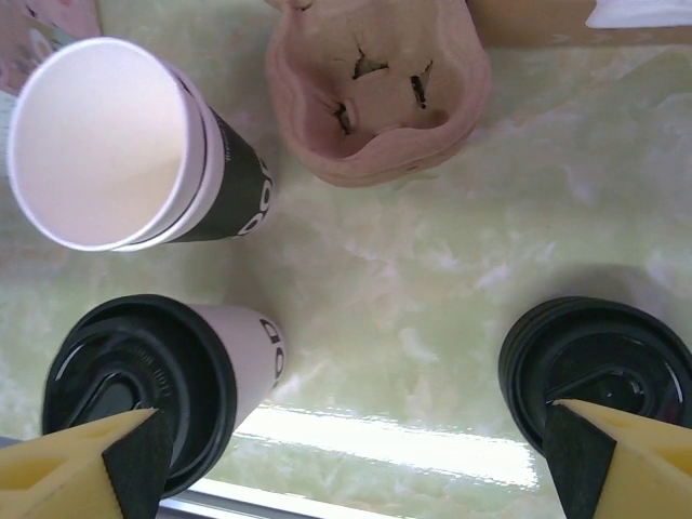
**what in-plane offset gets the end effector aligned with the brown pulp cup carrier at pixel (381, 81) in the wrist cam view
Answer in cm.**
You'd go 1.7 cm to the right and 6.4 cm up.

**how far in front of the tool tip is the brown pulp cup carrier at pixel (381, 81), along the approach
Answer in cm.**
The brown pulp cup carrier at pixel (381, 81) is 20.1 cm ahead.

**left/right distance from the fingertips to the black lid at pixel (141, 351)
Answer in cm.**
My estimate is 8.6 cm to the left.

**How far ahead along the tool axis is the black lid at pixel (141, 351) from the TCP, in cm?**
7.0 cm in the pointing direction.

